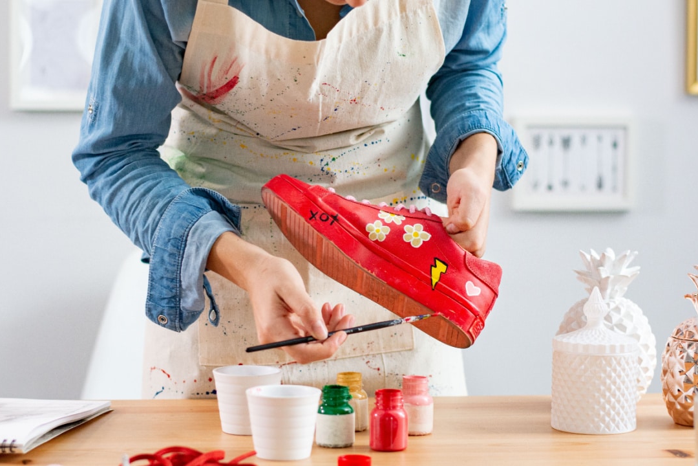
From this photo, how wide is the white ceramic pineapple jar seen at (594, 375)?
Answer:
8 cm
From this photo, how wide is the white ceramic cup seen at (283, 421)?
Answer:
7 cm
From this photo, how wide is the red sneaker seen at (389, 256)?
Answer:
10 cm
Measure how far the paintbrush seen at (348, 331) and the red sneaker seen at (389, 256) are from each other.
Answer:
11 cm
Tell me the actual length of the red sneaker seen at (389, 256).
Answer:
27 cm
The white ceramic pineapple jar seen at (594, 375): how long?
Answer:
14 cm
